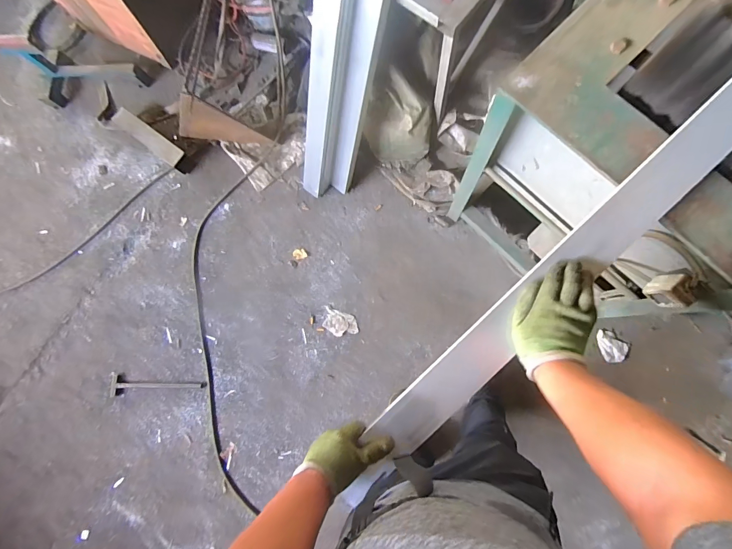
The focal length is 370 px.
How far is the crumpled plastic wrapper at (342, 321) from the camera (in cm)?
142.4
